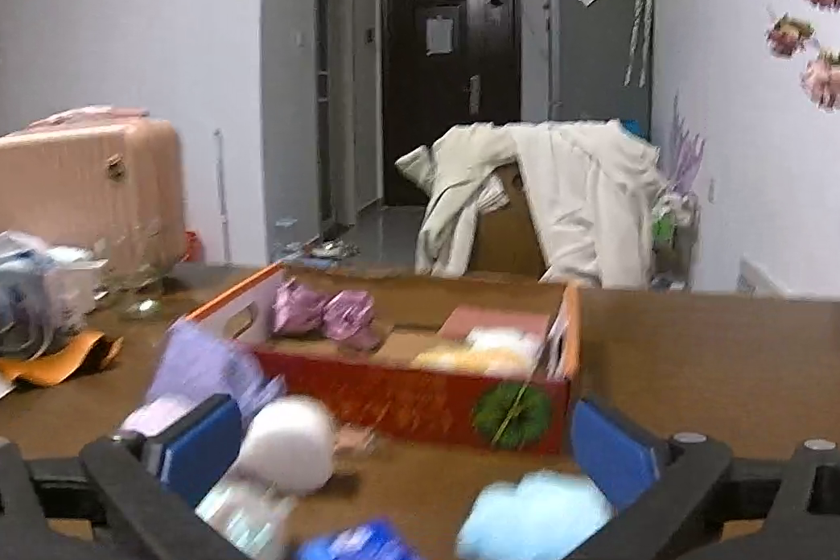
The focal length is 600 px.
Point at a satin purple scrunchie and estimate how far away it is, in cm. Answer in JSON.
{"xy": [302, 312], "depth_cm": 61.8}
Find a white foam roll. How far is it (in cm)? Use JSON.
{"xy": [288, 446], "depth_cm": 36.7}
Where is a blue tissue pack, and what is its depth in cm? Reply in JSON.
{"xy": [373, 545], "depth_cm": 30.0}
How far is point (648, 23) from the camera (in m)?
2.808
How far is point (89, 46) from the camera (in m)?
2.958
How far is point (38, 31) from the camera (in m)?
2.999
